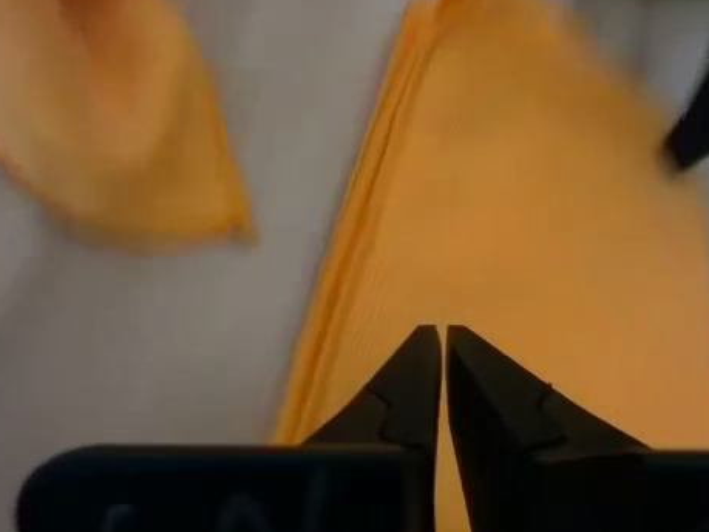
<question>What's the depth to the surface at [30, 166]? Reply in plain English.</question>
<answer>About 5.0 in.</answer>
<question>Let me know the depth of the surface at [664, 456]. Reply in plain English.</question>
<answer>Its depth is about 1.3 in.</answer>
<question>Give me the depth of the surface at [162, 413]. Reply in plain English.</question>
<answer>That's 4.7 in.</answer>
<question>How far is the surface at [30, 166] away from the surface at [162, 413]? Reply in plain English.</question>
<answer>About 2.6 in apart.</answer>
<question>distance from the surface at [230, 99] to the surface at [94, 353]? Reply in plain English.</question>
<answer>Approximately 3.1 in.</answer>
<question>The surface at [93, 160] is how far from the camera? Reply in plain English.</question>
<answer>Approximately 5.1 in.</answer>
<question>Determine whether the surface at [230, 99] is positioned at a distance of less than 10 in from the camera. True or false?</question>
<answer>true</answer>
